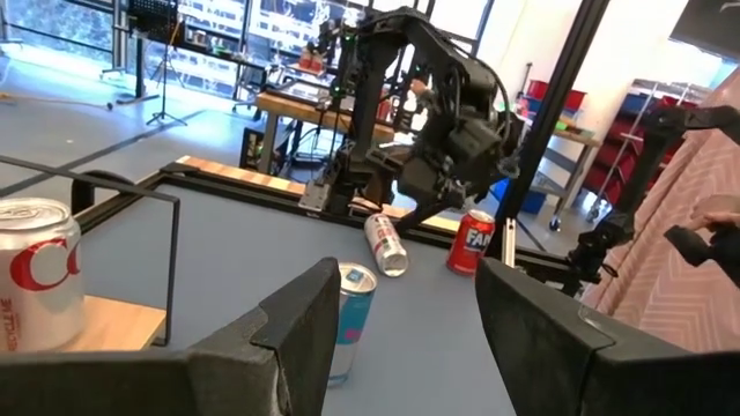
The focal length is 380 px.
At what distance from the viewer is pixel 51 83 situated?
3.880 meters

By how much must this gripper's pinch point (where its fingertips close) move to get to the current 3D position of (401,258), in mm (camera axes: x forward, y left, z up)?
(599, -43, -68)

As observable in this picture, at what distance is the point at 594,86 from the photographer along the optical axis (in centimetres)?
488.2

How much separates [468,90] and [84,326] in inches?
21.36

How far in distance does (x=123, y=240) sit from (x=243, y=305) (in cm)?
22.8

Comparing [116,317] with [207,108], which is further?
[207,108]

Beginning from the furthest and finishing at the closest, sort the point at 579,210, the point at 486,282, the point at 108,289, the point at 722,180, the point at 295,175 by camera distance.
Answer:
the point at 579,210 → the point at 295,175 → the point at 722,180 → the point at 108,289 → the point at 486,282

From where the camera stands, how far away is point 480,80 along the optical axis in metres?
0.545

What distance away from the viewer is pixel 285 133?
3.251m

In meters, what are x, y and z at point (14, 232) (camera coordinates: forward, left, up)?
(0.271, 0.263, -0.015)

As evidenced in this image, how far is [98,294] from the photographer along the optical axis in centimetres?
46.3

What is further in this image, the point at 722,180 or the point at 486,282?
the point at 722,180

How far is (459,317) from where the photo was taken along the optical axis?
2.115 ft

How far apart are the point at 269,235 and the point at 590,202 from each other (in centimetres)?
554.1

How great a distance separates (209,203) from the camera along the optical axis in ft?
2.530

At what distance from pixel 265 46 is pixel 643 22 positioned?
15.062ft

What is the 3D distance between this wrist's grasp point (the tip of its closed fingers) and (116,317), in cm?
39.4

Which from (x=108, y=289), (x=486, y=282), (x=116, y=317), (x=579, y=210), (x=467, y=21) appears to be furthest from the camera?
(x=579, y=210)

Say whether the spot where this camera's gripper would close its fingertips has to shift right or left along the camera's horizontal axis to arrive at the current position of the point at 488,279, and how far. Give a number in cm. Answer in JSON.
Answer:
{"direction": "right", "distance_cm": 1.9}

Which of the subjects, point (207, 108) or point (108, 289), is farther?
point (207, 108)

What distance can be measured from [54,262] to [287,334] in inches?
12.99

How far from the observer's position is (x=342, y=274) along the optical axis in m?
0.406

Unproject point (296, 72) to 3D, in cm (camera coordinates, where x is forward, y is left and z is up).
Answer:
(316.5, 65.1, 118.9)

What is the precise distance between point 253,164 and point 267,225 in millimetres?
2135

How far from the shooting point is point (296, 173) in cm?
323.1

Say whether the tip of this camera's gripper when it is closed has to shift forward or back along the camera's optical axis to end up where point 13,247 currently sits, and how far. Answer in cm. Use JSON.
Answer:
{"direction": "forward", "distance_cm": 16.1}

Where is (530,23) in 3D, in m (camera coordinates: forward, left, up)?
(4.549, -1.921, 2.314)
